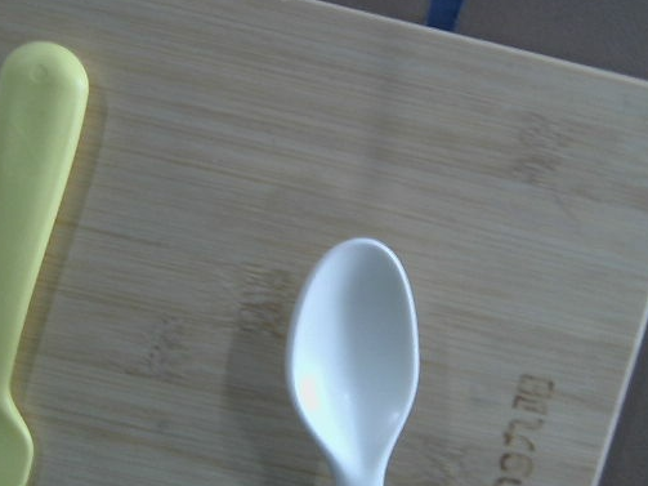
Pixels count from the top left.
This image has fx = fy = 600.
Q1. Estimate how far from the lens the spot at (619, 319) is.
A1. ~6.7 inches

Q2. Quick one: depth of the scoop at (354, 347)?
A2. ~6.2 inches

Q3. Does the yellow-green knife at (13, 281) fall at a range of less than 4 inches from the camera? Answer yes or no.
A3. no

Q4. how far away is the spot at (499, 473) from the camera in this shot
A4. ~6.9 inches

Q5. From the viewpoint of this shot, is the spot at (349, 205) under 13 inches away? Answer yes or no.
A5. yes

Q6. Tell me the distance from the viewpoint to the spot at (421, 275).
A6. ~6.6 inches

Q7. How much distance lies between the yellow-green knife at (13, 281) and the spot at (619, 319), point to point?
A7. ~6.6 inches

